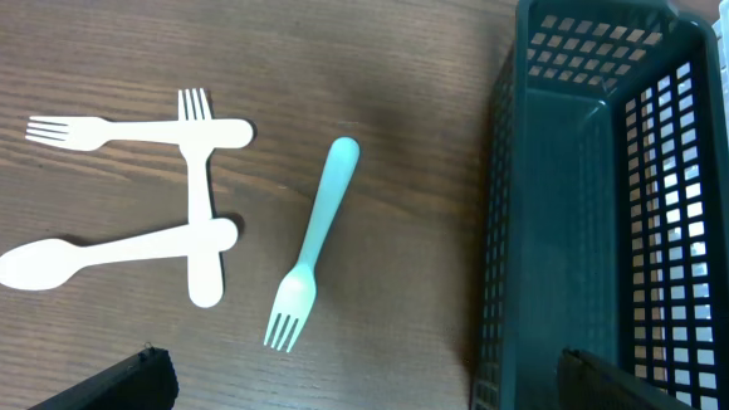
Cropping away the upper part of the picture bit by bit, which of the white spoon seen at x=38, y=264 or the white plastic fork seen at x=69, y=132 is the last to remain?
the white spoon
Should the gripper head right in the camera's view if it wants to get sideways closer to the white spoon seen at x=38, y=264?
no
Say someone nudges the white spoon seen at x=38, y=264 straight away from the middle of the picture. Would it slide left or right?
left
